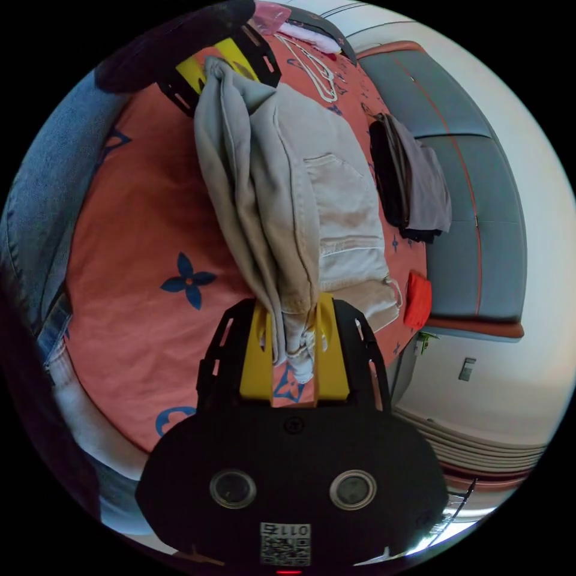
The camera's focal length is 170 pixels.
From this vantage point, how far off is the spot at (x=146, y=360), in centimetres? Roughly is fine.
Approx. 11 cm.
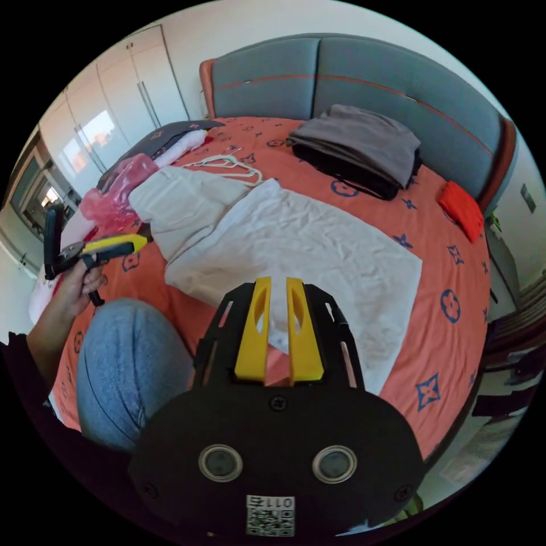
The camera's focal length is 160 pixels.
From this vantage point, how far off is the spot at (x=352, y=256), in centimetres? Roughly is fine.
Approx. 23 cm.
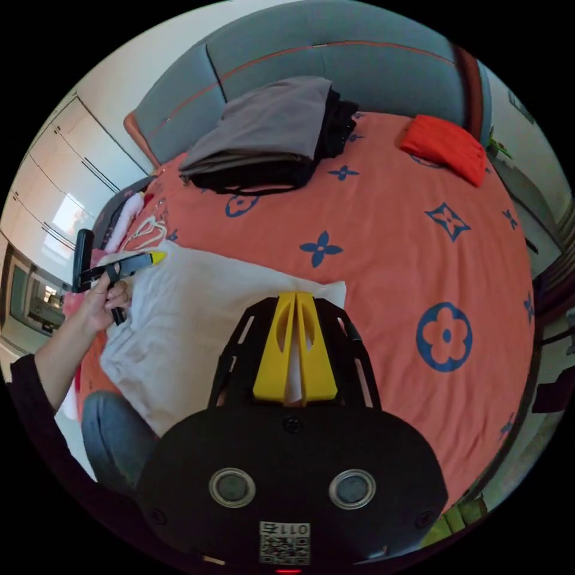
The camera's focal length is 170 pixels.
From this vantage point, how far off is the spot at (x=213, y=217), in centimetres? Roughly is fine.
Approx. 29 cm.
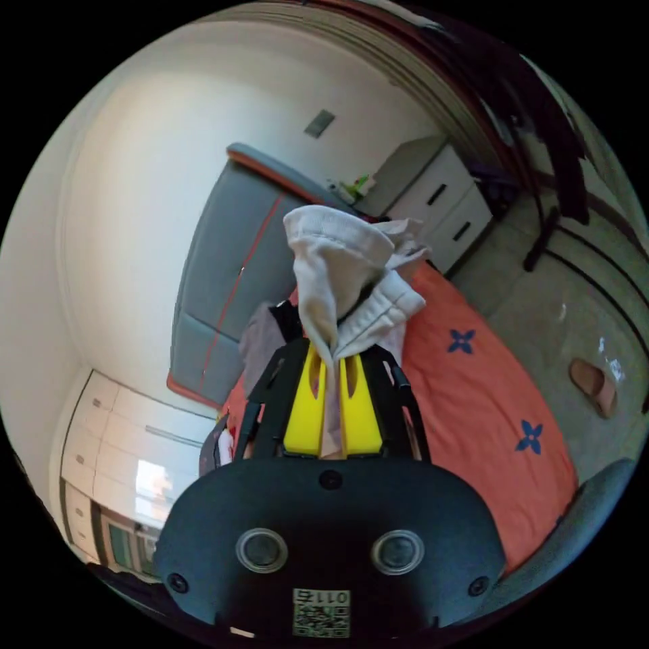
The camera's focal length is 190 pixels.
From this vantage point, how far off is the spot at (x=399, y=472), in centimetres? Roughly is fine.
Approx. 4 cm.
